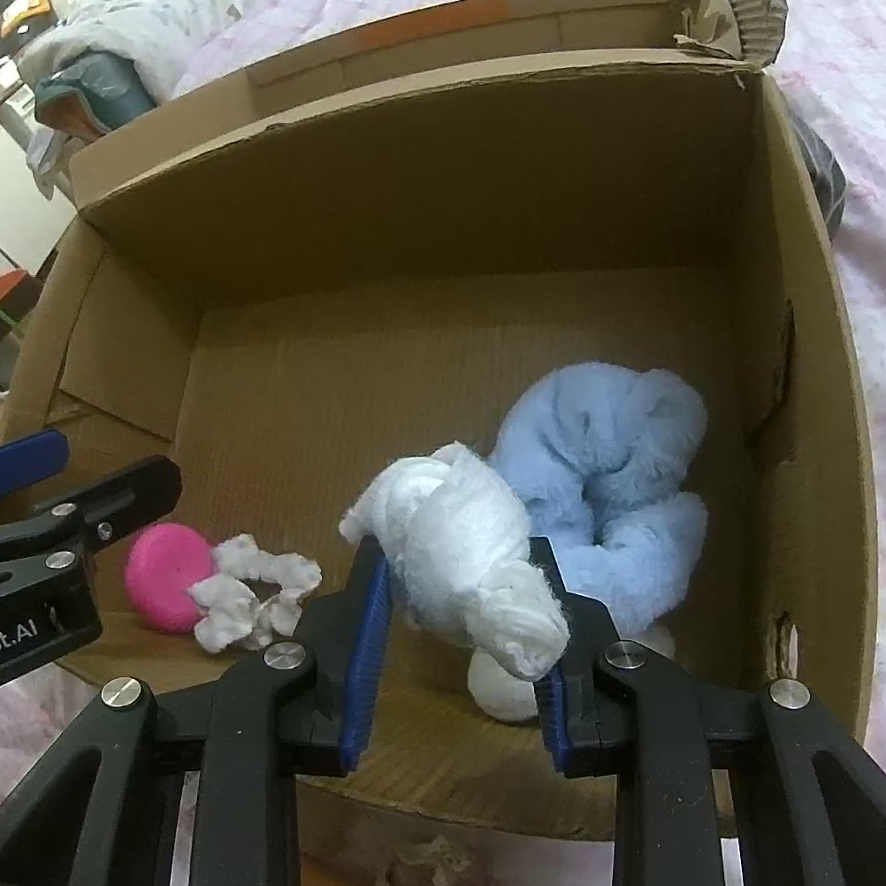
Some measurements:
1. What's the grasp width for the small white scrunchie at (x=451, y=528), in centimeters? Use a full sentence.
Measured across, the small white scrunchie at (x=451, y=528) comes to 3.0 cm.
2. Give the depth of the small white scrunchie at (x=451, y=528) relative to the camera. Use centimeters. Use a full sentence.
Seen from the camera, the small white scrunchie at (x=451, y=528) lies at a depth of 10.2 cm.
